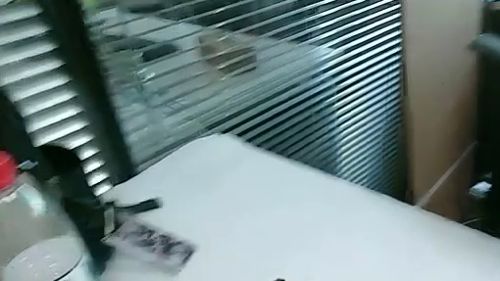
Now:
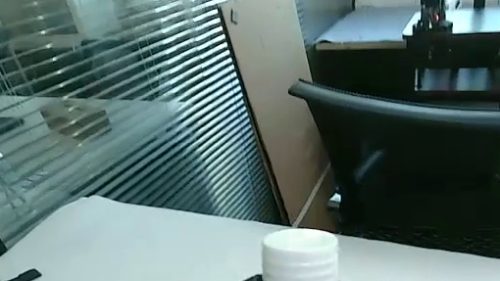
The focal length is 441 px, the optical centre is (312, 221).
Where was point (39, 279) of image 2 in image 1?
[160, 210]
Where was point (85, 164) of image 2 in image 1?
[225, 100]
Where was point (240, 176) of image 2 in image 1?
[373, 141]
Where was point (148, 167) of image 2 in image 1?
[284, 114]
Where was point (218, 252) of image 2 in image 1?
[340, 223]
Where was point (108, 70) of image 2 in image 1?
[265, 2]
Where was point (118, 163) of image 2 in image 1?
[256, 105]
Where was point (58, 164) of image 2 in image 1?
[200, 95]
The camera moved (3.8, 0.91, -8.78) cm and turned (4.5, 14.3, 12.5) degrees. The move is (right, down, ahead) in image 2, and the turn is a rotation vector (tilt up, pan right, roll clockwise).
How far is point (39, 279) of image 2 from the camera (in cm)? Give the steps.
Same point in image 1: (160, 210)
Lens distortion: small
With the camera's turn undone = (160, 210) rotated by (-4.5, -14.3, -12.5) degrees = (27, 296)
Parallax in y = 296 - 279 = 17 px
Pixels from centre = 296 - 221 = 75 px
Depth = (focal length × move down - pixels from centre × move ahead) / parallax = (441 × 0.91 - 75 × (-8.78)) / 17 = (401.31 - (-658.5)) / 17 = 1059.81 / 17 = 62.3 cm
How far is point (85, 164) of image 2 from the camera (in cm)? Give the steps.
Same point in image 1: (225, 100)
Lens distortion: small
With the camera's turn undone = (225, 100) rotated by (-4.5, -14.3, -12.5) degrees = (82, 163)
Parallax in x = 82 - 85 = -3 px, too small to triangulate
Depth by eye ≈ 87.1 cm
